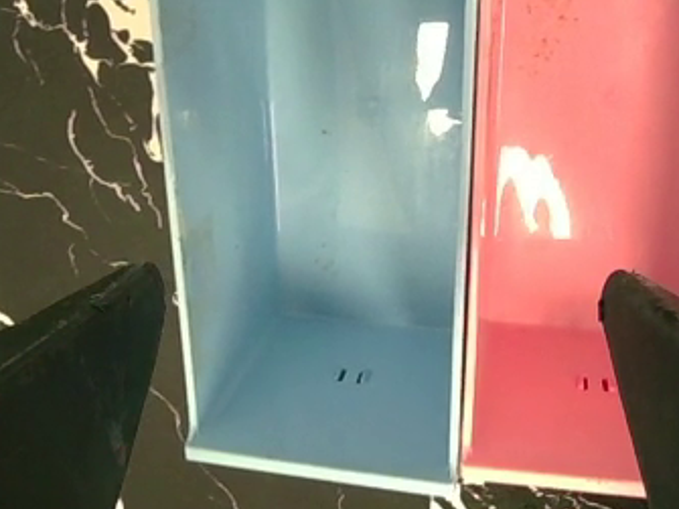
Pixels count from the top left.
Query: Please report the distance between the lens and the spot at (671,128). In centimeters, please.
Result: 22.9 centimeters.
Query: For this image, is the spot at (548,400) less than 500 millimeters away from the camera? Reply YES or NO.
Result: YES.
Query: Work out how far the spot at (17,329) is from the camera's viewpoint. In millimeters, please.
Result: 111 millimeters.
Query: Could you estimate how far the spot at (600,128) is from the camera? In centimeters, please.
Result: 23.4 centimeters.
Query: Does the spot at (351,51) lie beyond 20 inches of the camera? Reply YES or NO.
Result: NO.
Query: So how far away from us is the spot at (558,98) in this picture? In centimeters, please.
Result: 23.3 centimeters.
